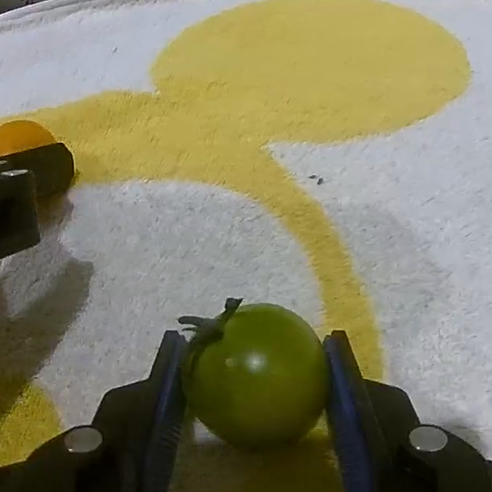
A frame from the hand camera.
Camera's view: is leftward or rightward the way to push the green tomato located at (260,383) so it ends up touching the orange tomato located at (5,138)? Answer: leftward
If the orange tomato located at (5,138) had to be moved to sit on the centre marker, should it go right or left? Answer: right
Were the two exactly the same model, which would appear tinier in this gripper's view, the green tomato located at (260,383) or the orange tomato located at (5,138)? Answer: the orange tomato
If they were matching objects, which would take up more pixels in this wrist-camera shot, the orange tomato located at (5,138) or the green tomato located at (260,383)? Answer: the green tomato
